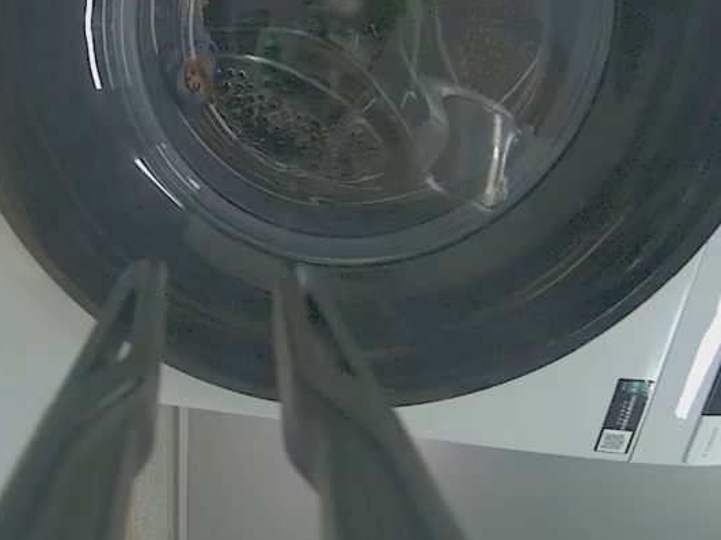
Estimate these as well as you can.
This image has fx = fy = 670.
the door at [26, 76] distance to camera (mm): 382
the surface at [249, 386] distance from lens (mm): 471
the surface at [421, 296] camera range (mm): 469
the surface at [641, 398] depth estimate (mm): 522
